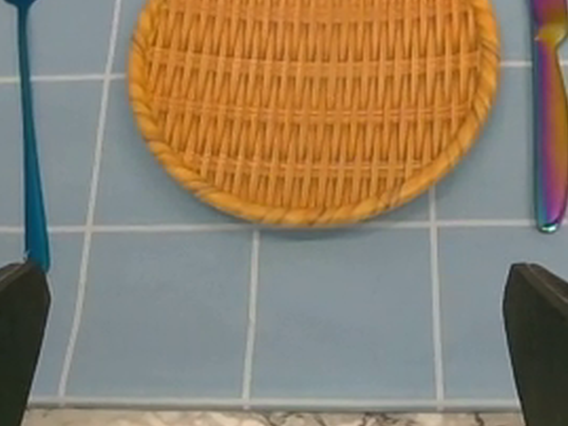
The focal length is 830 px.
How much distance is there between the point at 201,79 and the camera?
406 millimetres

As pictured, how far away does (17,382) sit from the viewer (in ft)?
0.461

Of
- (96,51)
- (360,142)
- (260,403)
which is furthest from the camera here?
(96,51)

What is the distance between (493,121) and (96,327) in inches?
8.25

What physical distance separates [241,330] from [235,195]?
0.061 metres

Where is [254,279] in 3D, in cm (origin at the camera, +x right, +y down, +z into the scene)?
(-1.3, 3.0, 38.0)

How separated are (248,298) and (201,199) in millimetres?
54

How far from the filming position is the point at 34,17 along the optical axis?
0.449 meters

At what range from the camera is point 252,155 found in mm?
389

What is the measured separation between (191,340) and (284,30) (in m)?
0.160

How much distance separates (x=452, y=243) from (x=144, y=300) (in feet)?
0.470

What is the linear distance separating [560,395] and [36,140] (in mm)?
350

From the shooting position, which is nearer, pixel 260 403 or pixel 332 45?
pixel 260 403

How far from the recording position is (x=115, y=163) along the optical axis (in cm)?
41.1

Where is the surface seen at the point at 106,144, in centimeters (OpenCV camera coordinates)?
(-8.8, -3.5, 41.5)

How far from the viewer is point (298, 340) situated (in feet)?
1.206

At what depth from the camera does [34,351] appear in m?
0.149

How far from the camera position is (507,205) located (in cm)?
37.7

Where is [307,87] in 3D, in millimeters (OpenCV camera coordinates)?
(11, -61, 402)

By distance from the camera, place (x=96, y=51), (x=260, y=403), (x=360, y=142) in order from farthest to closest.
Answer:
(x=96, y=51), (x=360, y=142), (x=260, y=403)

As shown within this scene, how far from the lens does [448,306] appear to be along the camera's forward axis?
364 mm
